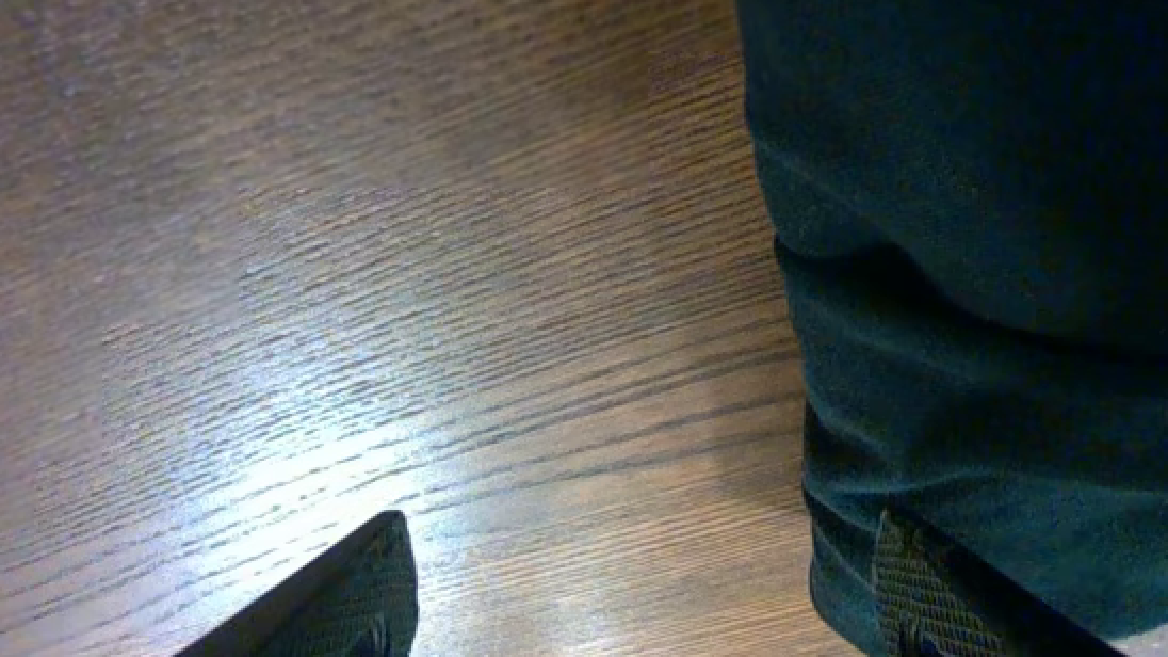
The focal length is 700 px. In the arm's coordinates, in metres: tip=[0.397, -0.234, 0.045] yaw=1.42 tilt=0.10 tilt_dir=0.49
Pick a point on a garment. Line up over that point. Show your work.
Garment: at (1039, 82)
Spot straight below the gripper: (631, 338)
Gap right in the image ≈ 0.037 m
Gap up in the image ≈ 0.062 m
Image right, in the arm's axes = (cos(yaw), sin(yaw)) = (cos(1.42), sin(1.42)) = (0.150, 0.989)
Image up, in the arm's axes = (-sin(yaw), cos(yaw)) = (-0.989, 0.150)
Move = gap right * image right + gap up * image up = 0.037 * (0.150, 0.989) + 0.062 * (-0.989, 0.150) = (-0.056, 0.046) m
Target = tip + move = (0.397, -0.234) + (-0.056, 0.046) = (0.341, -0.188) m
Length of the move = sqrt((-0.056)^2 + 0.046^2) = 0.072 m
Lined up before moving (within 0.02 m)? 0.072 >= 0.02, so no
